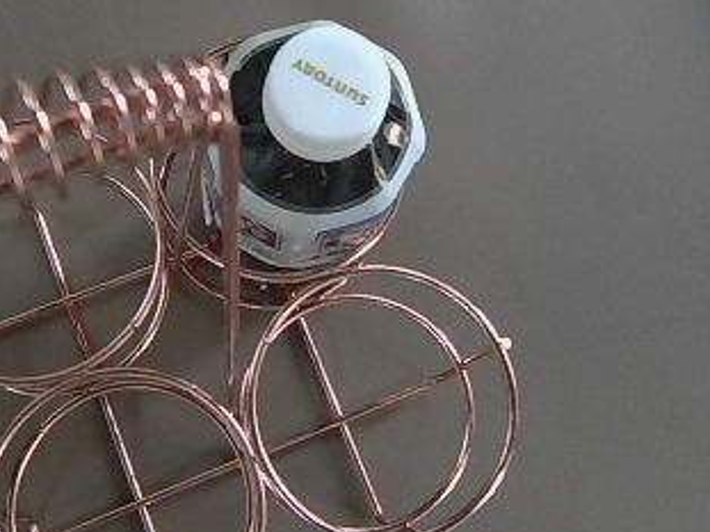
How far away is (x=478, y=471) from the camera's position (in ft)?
1.503

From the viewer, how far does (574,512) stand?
46.0 centimetres

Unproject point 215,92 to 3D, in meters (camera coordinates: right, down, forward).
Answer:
(-0.018, -0.023, 0.138)

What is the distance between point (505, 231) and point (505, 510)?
0.389 ft

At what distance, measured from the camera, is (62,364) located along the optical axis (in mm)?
440

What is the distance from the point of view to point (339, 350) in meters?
0.459

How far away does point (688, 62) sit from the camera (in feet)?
1.672

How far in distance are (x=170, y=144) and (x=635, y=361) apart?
1.227ft

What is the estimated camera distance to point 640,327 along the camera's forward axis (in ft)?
1.576

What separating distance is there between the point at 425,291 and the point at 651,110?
14.0cm

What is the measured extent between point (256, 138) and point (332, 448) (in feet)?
0.678

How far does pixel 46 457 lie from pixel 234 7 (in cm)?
21.4

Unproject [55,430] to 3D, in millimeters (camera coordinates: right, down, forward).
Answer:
(-122, 67, 435)

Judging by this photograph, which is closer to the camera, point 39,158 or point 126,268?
point 39,158

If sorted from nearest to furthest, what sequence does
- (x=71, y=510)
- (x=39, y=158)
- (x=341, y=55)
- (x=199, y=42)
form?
(x=39, y=158)
(x=341, y=55)
(x=71, y=510)
(x=199, y=42)

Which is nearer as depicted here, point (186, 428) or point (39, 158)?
point (39, 158)

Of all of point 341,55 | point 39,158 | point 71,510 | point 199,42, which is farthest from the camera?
point 199,42

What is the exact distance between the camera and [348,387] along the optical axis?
456 millimetres

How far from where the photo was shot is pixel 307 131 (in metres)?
0.250

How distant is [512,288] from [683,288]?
0.256 ft

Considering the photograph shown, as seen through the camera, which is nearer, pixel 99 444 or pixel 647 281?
pixel 99 444

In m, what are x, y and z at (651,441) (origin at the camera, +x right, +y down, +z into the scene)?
(0.126, 0.074, 0.471)

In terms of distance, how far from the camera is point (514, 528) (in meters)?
0.455
